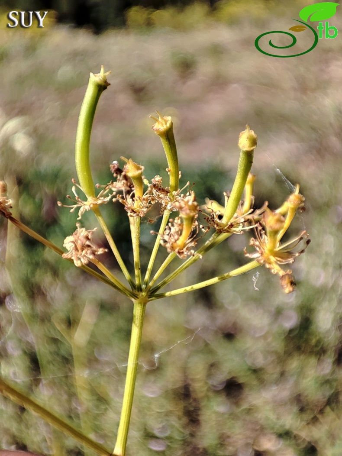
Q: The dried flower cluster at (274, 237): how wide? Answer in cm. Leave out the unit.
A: 0.9
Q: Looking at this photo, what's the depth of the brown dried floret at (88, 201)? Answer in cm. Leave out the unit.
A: 10.0
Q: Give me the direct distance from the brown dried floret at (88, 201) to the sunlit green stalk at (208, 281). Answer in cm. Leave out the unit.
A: 2.5
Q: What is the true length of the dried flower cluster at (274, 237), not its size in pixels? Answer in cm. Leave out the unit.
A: 1.8
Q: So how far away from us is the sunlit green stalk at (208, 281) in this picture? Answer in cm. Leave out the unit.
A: 9.5
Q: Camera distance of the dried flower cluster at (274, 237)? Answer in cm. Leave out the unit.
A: 9.3
